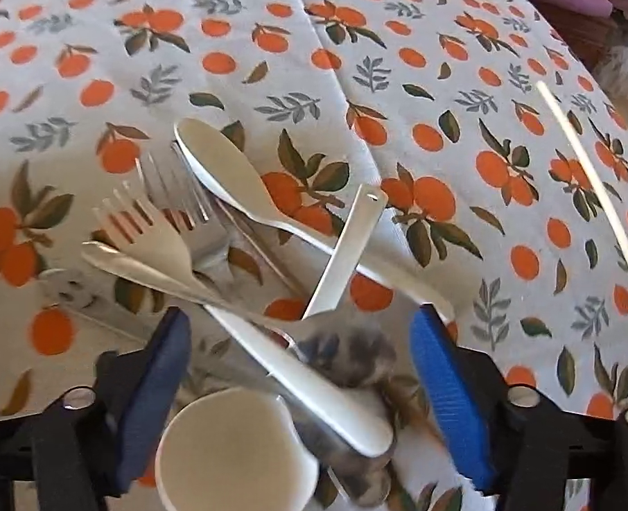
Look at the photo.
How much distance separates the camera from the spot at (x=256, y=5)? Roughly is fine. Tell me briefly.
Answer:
269 millimeters, roughly.
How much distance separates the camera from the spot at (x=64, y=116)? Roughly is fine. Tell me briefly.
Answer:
197 millimeters, roughly.
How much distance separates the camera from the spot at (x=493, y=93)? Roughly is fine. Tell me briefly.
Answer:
282 millimeters, roughly.
